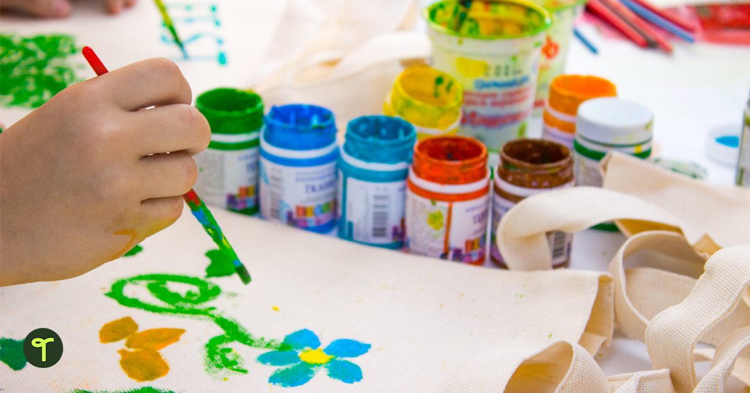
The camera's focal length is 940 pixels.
how wide would u say the green paint jar located at [230, 150] is
=> approximately 3.0 cm
how big is the orange paint jar located at [447, 199] lengthwise
=> approximately 5.4 cm
In the actual world, the brown paint jar located at [529, 181] is how far from the orange paint jar located at [447, 199]?
=> approximately 3.6 cm
